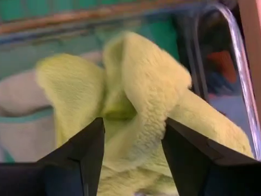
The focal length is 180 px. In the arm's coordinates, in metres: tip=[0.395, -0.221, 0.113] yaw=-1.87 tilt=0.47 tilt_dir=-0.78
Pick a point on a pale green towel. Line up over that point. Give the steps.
Pale green towel: pixel (142, 109)
Spot straight below the gripper: (131, 128)
Gap right in the image: about 0.001 m
Gap up in the image: about 0.012 m
Image right, in the arm's axes = (cos(yaw), sin(yaw)) = (cos(-1.87), sin(-1.87)) = (-0.295, -0.956)
Image up, in the arm's axes = (-sin(yaw), cos(yaw)) = (0.956, -0.295)
Move = gap right * image right + gap up * image up = 0.001 * (-0.295, -0.956) + 0.012 * (0.956, -0.295) = (0.011, -0.004) m
Target = tip + move = (0.395, -0.221) + (0.011, -0.004) = (0.406, -0.225) m
Distance to move = sqrt(0.011^2 + (-0.004)^2) = 0.012 m
Lined up before the move (within 0.02 m)? 0.012 < 0.02, so yes
